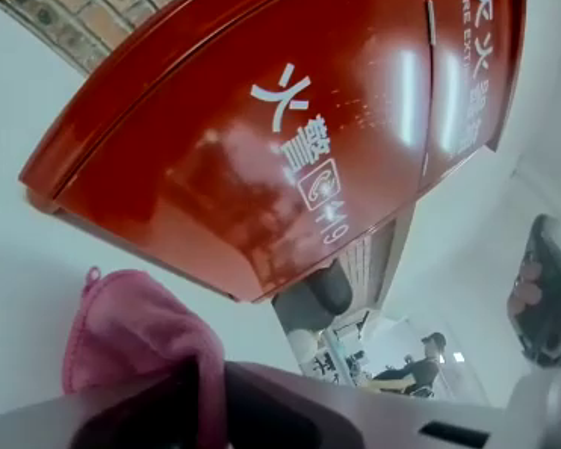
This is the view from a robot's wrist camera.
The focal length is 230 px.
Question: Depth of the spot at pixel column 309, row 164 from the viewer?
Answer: Somewhere near 18.1 centimetres.

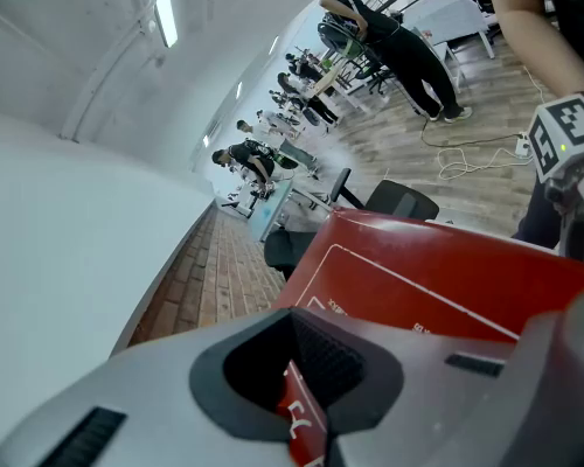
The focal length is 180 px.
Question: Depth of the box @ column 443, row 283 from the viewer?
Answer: Somewhere near 6.7 centimetres.

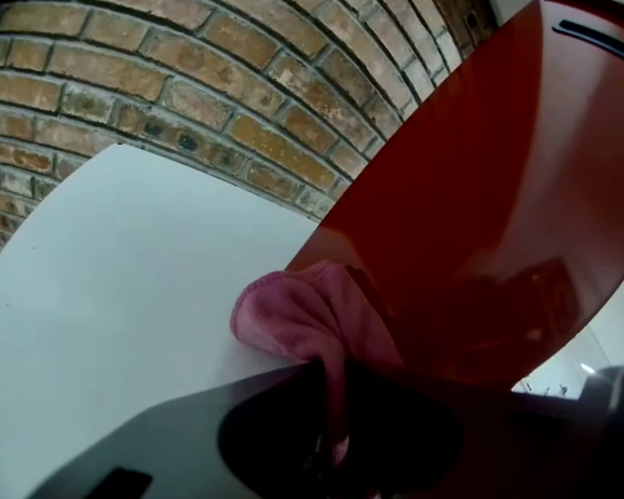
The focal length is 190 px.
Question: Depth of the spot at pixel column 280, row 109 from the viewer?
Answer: Somewhere near 28.4 centimetres.

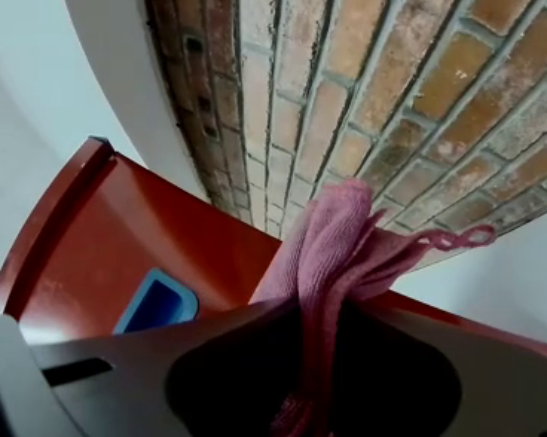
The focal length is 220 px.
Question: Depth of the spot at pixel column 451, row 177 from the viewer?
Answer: Somewhere near 26.7 centimetres.

